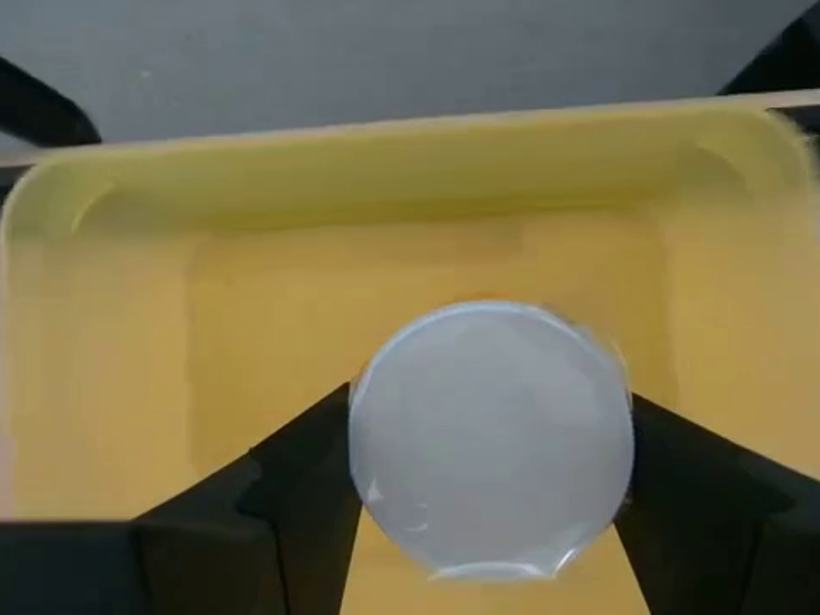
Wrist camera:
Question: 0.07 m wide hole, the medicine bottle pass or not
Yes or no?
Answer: yes

